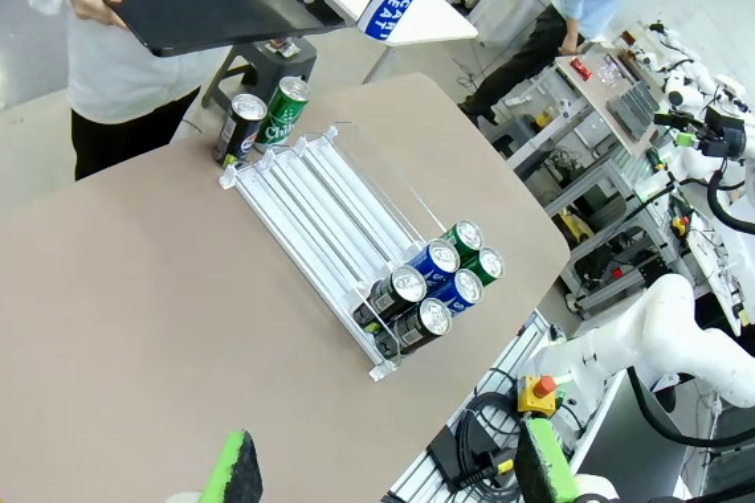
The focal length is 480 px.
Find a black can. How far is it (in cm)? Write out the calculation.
Location: (427, 322)
Edge pixels: (404, 314), (423, 344)
Size in the image = sqrt((423 - 404)^2 + (344 - 314)^2) = 36 px
Actual size ≈ 4.7 cm
Depth = focal length * actual size / size in the image = 480 * 4.7 / 36 = 62.7 cm
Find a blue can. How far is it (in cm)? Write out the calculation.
Location: (462, 291)
Edge pixels: (446, 305), (477, 278)
Size in the image = sqrt((477 - 446)^2 + (305 - 278)^2) = 41 px
Actual size ≈ 5.7 cm
Depth = focal length * actual size / size in the image = 480 * 5.7 / 41 = 66.7 cm
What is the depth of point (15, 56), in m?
1.533
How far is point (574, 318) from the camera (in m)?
2.559
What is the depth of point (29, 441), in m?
0.433
